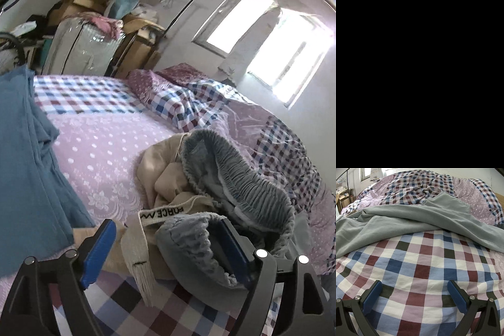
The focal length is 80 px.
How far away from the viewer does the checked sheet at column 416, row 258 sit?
0.146 metres.
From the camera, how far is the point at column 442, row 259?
0.148 metres.
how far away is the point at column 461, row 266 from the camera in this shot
0.139 metres.
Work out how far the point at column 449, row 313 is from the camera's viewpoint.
0.078 metres.
